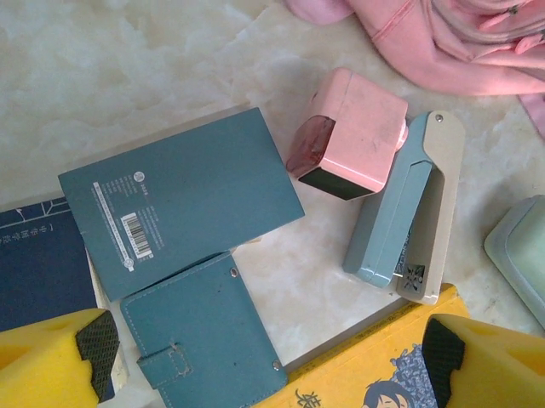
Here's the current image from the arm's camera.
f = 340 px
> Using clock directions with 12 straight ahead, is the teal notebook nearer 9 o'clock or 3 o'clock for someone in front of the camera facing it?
3 o'clock
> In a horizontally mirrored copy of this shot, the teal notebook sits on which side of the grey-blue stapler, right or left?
right
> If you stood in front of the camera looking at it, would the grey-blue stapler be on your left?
yes
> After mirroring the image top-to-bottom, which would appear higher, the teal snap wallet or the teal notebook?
the teal snap wallet
